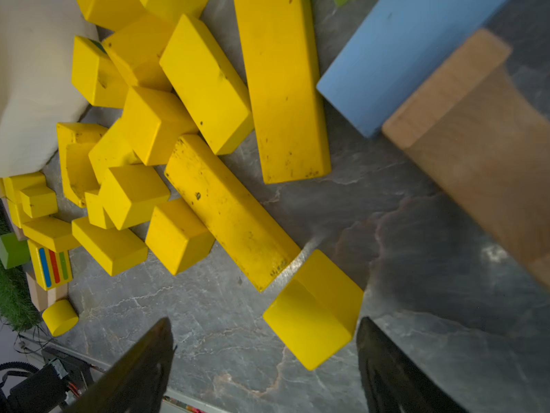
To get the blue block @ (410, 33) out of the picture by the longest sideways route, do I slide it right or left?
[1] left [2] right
1
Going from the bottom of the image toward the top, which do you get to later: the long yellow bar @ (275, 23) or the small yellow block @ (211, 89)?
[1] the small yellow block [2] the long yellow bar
2
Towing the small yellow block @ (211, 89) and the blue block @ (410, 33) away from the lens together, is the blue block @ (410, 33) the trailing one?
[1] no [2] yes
2
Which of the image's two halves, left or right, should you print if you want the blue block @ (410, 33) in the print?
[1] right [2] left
1
